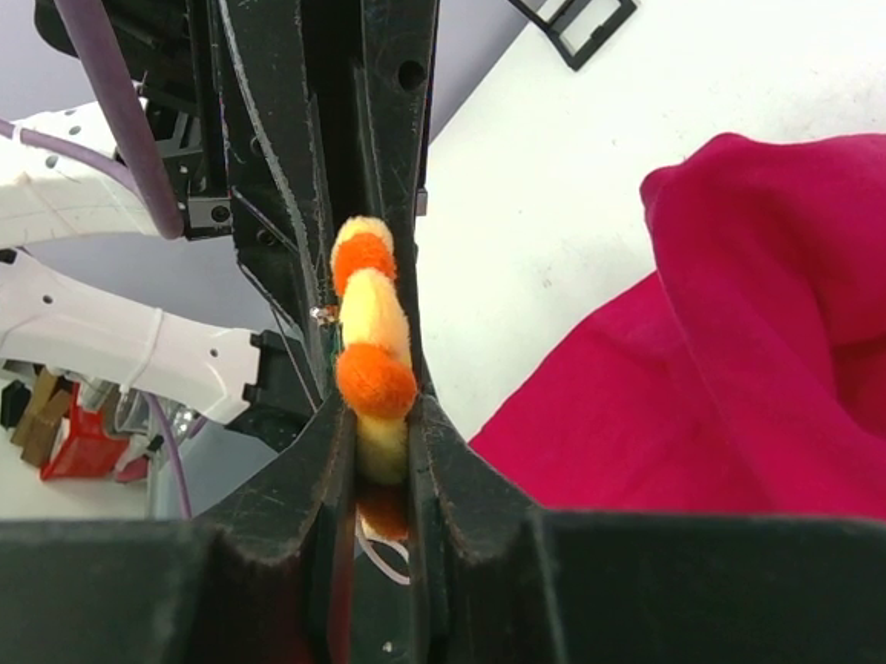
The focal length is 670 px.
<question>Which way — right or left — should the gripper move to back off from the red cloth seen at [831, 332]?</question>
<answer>left</answer>
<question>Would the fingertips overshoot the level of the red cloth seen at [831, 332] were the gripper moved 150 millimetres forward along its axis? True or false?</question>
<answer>true</answer>
